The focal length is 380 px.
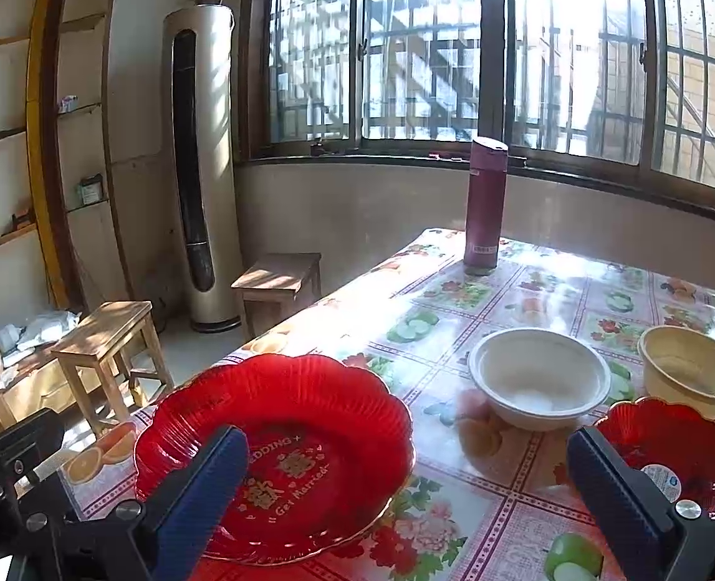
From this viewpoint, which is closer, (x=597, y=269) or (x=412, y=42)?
(x=597, y=269)

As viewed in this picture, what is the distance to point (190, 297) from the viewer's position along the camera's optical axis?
198.7 cm

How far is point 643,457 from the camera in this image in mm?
236

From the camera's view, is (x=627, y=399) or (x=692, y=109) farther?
(x=692, y=109)

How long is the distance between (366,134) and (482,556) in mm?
1788

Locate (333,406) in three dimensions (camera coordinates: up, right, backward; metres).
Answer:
(-0.099, -0.022, -0.319)

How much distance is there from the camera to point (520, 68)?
1247mm

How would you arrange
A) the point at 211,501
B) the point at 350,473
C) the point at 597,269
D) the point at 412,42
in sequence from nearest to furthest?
the point at 211,501
the point at 350,473
the point at 597,269
the point at 412,42

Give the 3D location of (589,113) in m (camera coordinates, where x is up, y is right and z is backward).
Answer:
(0.709, 0.862, -1.169)

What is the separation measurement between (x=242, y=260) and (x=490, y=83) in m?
1.59

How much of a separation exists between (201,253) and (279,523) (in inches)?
72.33

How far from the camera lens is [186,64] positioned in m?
1.48

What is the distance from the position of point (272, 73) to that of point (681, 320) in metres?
2.17

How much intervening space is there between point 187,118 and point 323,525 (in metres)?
1.87

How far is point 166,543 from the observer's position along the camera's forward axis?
0.06m

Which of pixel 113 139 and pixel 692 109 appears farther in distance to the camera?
pixel 113 139

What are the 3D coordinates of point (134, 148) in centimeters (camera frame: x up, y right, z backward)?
(73.7, -115.8, -163.7)

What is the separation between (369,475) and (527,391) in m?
0.18

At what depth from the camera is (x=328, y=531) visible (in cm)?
21.7

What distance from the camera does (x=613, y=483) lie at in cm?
6.6

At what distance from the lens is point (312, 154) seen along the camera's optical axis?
1.80 m

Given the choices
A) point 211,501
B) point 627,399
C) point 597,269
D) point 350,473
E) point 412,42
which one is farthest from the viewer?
point 412,42

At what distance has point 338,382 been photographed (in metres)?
0.32
